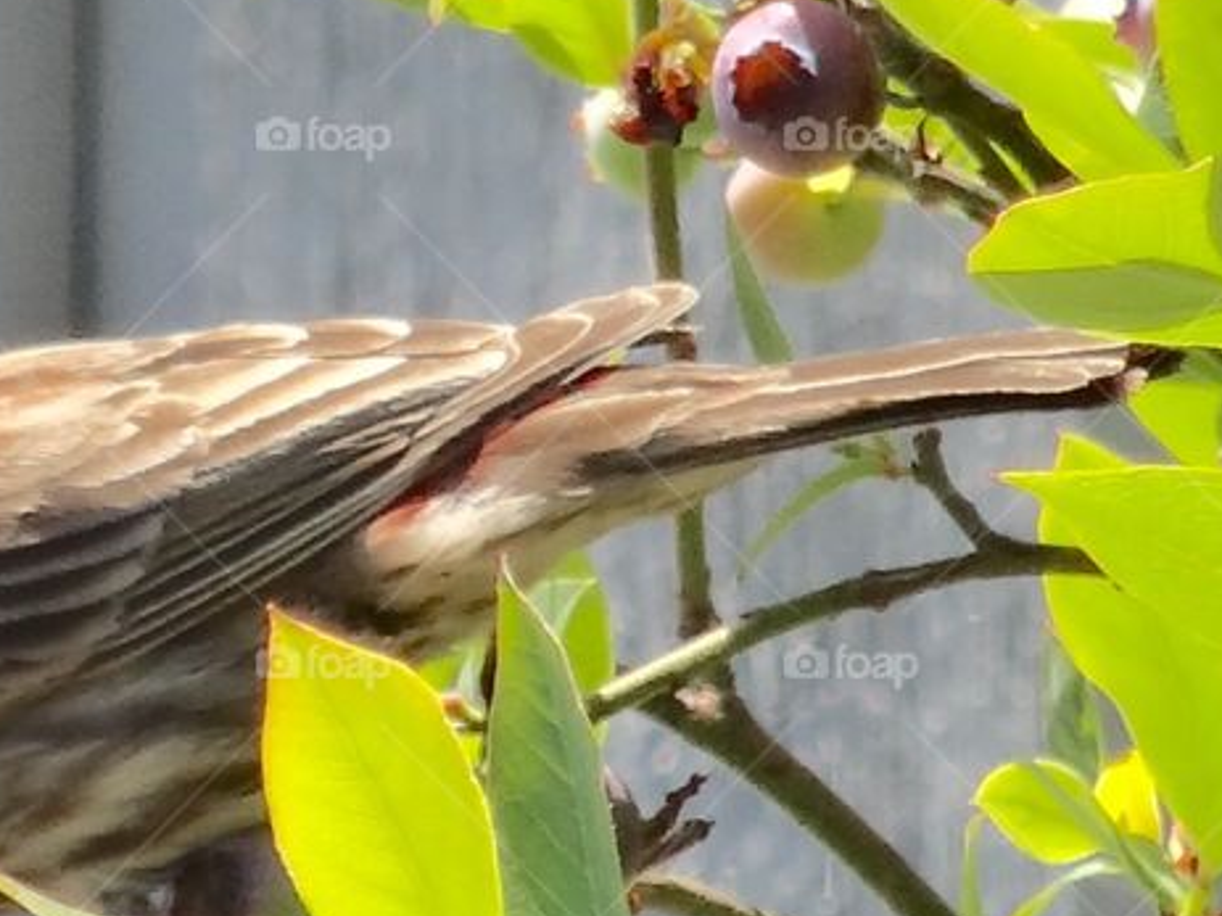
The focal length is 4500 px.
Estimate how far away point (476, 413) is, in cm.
37.6
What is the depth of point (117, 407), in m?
0.393
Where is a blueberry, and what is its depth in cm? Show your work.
Position in the image: (798, 85)
Opposite edges: (769, 1), (824, 170)
Size in pixels = √((824 - 769)² + (170 - 1)²) = 178 px
Physical size ≈ 1.0 cm
Distance = focal length × physical size / size in pixels = 4500 × 1.0 / 178 = 25.3 cm
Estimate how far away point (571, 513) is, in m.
0.367
